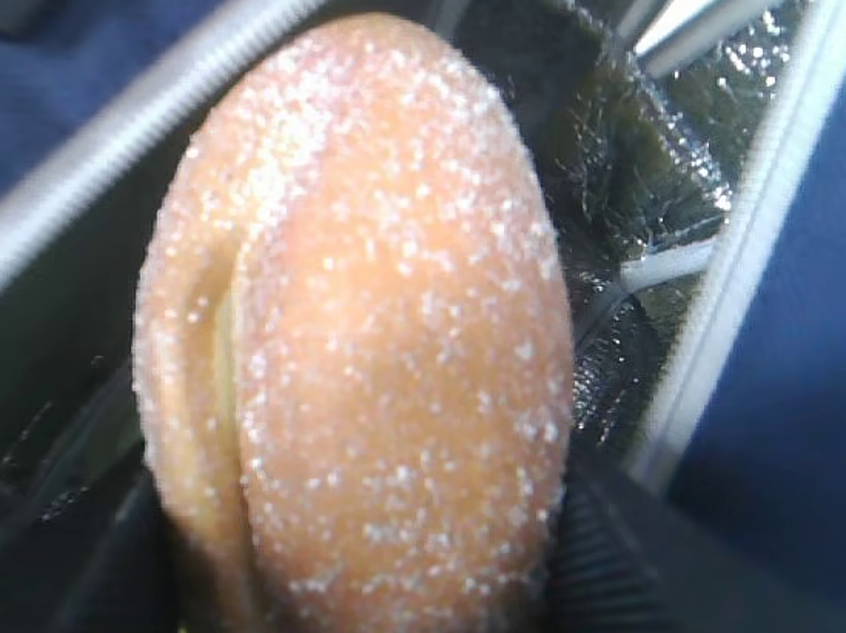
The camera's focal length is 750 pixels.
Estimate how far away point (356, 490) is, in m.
0.076
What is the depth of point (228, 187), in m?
0.082
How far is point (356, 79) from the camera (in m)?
0.081
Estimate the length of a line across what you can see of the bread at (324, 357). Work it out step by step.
True span ≈ 5.0 cm
Edge pixels: (134, 357), (570, 357)
Apparent span = 570 - 134 = 436 px
